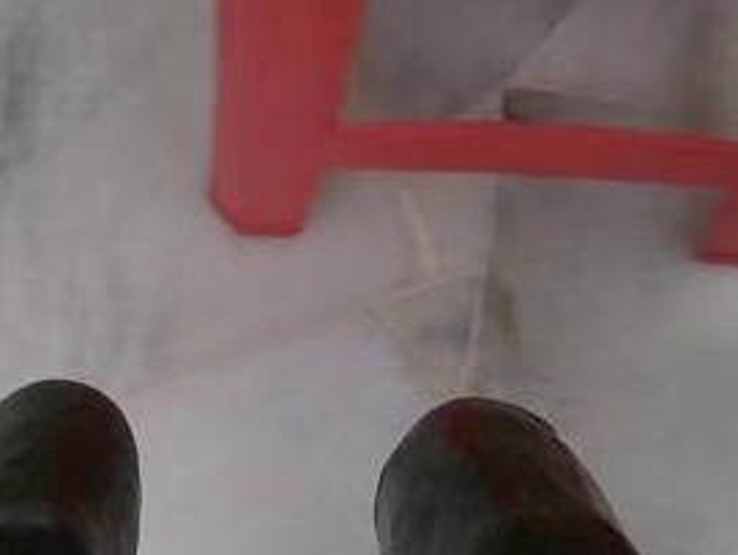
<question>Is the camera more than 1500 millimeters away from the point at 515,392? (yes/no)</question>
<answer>no</answer>
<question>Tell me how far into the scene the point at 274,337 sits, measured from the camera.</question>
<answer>671 millimeters or so.</answer>
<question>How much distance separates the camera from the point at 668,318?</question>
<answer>Looks like 688 millimeters.</answer>
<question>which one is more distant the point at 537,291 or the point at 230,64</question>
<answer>The point at 537,291, I'd say.</answer>
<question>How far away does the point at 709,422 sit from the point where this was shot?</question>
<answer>It's roughly 675 millimeters from the lens.</answer>
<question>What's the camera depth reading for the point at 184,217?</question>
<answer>The depth is 688 millimeters.</answer>
